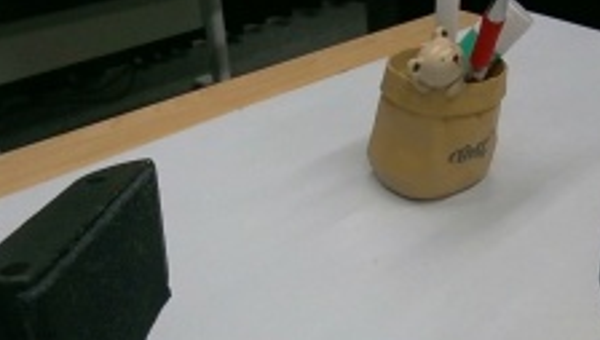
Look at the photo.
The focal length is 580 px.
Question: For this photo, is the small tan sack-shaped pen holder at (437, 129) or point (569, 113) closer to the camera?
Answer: the small tan sack-shaped pen holder at (437, 129)

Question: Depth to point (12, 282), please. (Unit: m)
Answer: 0.067 meters

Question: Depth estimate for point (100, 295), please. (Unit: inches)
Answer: 3.2 inches

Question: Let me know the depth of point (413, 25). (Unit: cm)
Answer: 71.4 centimeters

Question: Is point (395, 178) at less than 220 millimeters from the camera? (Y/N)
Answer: N

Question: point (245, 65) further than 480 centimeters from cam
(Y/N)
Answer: N

